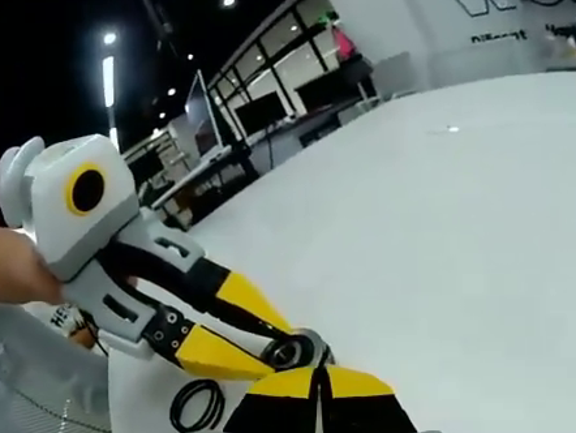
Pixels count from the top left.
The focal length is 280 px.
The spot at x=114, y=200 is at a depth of 13.7 cm.
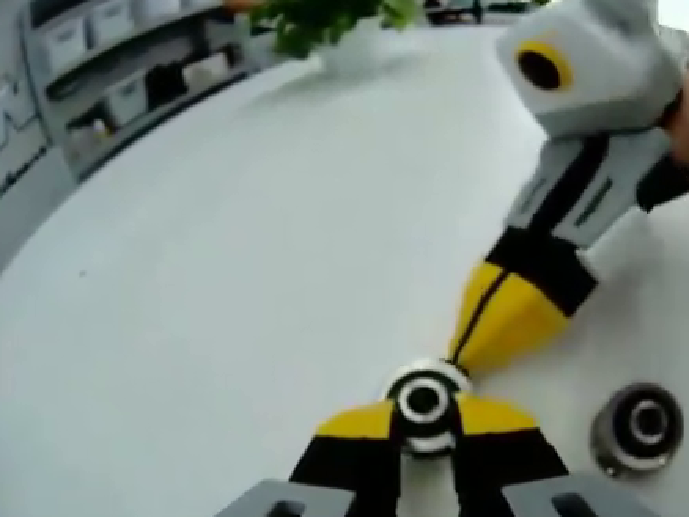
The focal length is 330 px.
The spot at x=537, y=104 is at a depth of 12.7 cm.
